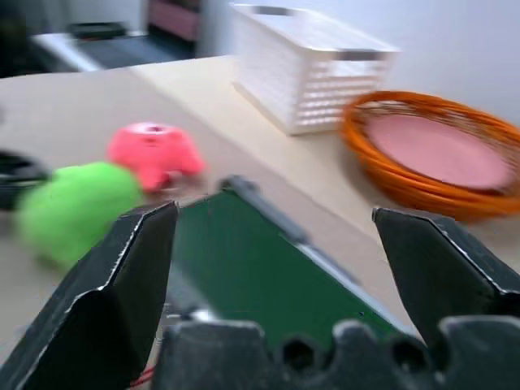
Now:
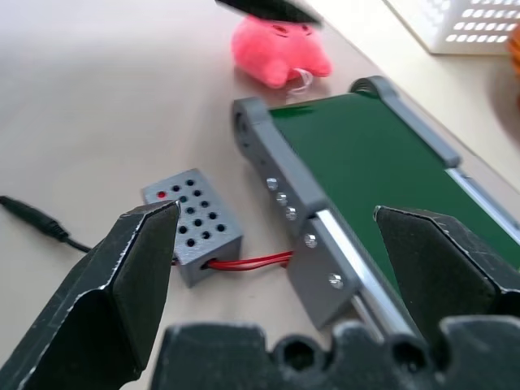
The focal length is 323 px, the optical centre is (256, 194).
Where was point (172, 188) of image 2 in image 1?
hidden
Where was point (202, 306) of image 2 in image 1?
out of view
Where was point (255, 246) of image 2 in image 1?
hidden
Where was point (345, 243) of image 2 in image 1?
hidden
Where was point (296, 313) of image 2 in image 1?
out of view
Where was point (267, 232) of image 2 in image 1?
hidden
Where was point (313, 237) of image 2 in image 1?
hidden
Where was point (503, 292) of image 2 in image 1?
on the gripper
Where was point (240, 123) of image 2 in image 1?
hidden
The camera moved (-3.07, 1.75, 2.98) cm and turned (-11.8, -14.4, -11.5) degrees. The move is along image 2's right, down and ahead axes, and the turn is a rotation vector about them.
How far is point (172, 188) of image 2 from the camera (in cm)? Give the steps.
Same point in image 1: hidden, so can't triangulate
Depth by eye ~ 20.6 cm
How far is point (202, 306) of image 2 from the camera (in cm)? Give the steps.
Same point in image 1: out of view, so can't triangulate
Depth by eye ~ 18.9 cm
